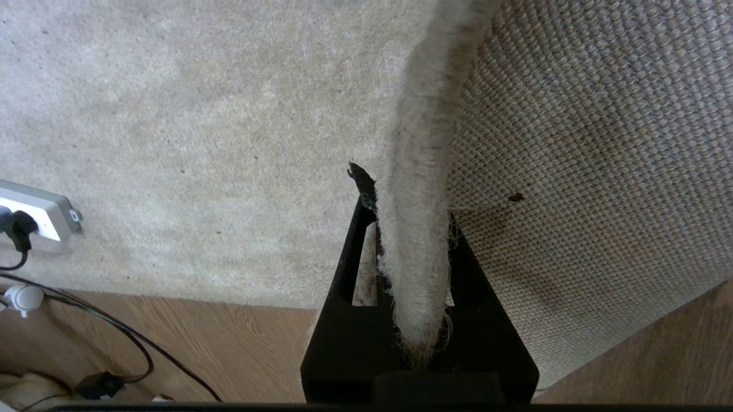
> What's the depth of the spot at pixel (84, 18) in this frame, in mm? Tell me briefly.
The camera sees the spot at pixel (84, 18) at a depth of 328 mm.
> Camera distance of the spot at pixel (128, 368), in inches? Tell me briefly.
The spot at pixel (128, 368) appears at a camera distance of 28.3 in.
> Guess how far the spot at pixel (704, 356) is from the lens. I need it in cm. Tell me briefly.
In camera coordinates, the spot at pixel (704, 356) has a depth of 33.8 cm.
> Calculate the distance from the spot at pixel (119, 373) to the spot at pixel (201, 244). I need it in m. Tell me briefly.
The spot at pixel (119, 373) and the spot at pixel (201, 244) are 0.500 m apart.
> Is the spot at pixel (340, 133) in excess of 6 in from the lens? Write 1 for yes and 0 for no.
1
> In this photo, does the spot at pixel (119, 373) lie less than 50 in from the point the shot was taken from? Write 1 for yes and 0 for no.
1
